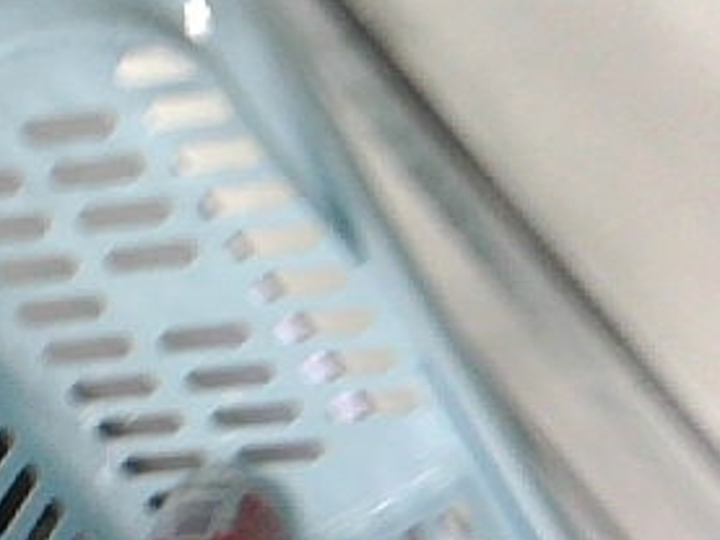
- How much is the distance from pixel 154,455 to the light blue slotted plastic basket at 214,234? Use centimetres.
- roughly 8 centimeters
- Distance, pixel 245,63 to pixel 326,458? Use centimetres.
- roughly 22 centimeters
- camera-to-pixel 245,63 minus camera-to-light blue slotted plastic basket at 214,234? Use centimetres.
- roughly -19 centimeters
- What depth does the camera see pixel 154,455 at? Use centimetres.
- roughly 46 centimeters
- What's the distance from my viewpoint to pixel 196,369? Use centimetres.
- roughly 44 centimeters
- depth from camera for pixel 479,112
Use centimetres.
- roughly 40 centimeters
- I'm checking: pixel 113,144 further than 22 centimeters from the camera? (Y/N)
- Y
